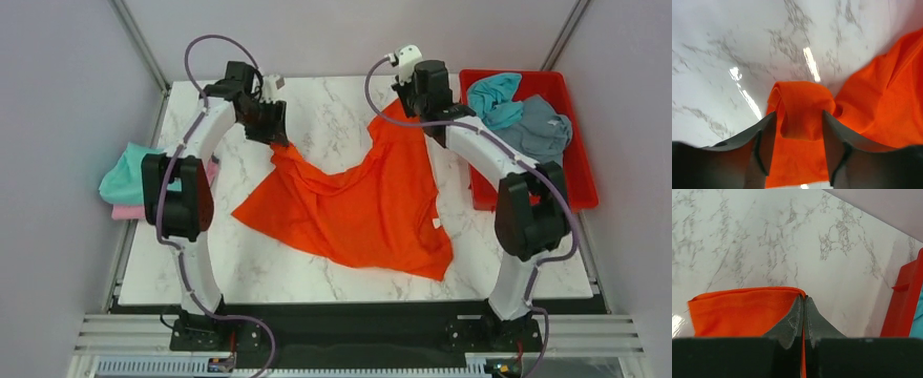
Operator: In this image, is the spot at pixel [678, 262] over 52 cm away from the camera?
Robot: No
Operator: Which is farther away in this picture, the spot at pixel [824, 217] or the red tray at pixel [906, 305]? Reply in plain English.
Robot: My answer is the spot at pixel [824, 217].
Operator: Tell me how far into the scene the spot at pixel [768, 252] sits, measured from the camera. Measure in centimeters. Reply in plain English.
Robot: 33.4 cm, roughly.
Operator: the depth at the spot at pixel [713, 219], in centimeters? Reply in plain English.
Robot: It's 32.3 cm away.
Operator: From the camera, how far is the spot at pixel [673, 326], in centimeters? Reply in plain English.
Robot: About 28.5 cm.
